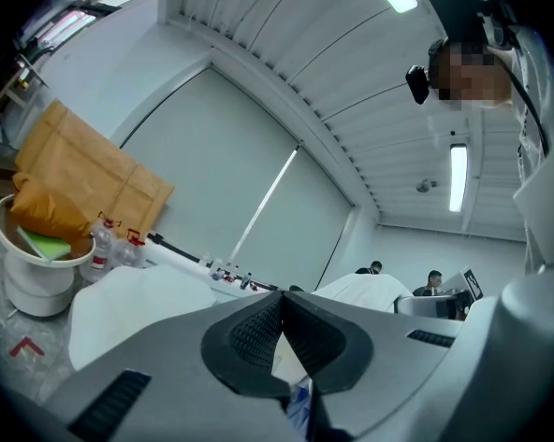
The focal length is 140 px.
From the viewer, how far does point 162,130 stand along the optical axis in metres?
1.211

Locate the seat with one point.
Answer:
(140, 299)

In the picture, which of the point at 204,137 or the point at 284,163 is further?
the point at 284,163

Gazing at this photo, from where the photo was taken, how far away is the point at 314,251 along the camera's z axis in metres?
2.492

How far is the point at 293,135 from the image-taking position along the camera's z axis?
2089 millimetres

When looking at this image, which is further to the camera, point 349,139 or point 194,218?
point 349,139

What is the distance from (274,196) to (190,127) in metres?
1.426

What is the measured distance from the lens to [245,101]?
1.666m

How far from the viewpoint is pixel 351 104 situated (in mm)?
1468

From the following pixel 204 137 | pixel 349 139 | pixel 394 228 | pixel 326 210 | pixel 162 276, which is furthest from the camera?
pixel 394 228

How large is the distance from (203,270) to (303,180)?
1.952 m

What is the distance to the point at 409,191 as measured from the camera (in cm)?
212.8

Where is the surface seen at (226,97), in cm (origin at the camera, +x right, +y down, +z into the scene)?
(-69.7, -170.2, 152.9)

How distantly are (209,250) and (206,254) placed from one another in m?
0.153

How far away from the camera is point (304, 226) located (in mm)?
2330

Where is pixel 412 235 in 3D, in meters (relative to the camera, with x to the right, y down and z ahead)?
(3.295, 0.333, 2.627)

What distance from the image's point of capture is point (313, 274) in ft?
8.305

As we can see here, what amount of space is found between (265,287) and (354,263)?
206.5cm
